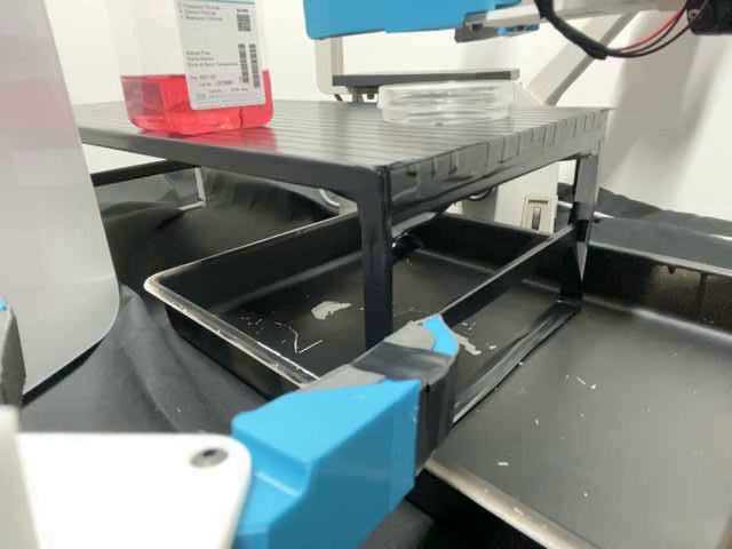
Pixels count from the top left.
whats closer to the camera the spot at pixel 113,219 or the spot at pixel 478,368 The spot at pixel 478,368
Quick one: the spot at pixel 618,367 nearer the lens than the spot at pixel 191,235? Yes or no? Yes
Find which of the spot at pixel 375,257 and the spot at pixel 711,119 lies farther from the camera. The spot at pixel 711,119
